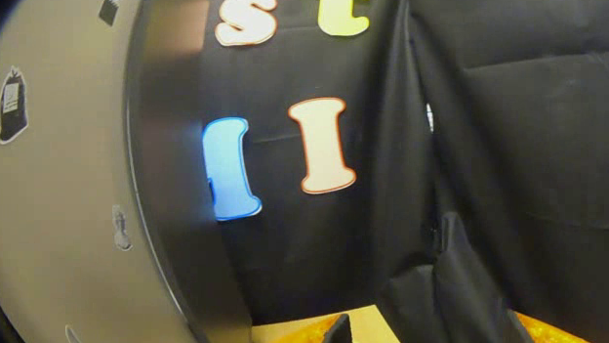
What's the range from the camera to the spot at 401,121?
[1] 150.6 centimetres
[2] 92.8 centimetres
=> 2
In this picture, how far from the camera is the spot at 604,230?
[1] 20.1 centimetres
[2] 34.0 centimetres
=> 2
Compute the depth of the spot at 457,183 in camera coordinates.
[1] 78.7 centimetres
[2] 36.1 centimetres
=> 1
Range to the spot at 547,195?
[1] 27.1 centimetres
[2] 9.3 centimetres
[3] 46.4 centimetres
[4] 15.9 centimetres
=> 3
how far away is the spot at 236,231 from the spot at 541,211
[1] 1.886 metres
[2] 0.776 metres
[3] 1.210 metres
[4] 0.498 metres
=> 2
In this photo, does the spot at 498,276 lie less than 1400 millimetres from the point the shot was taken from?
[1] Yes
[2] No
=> 1
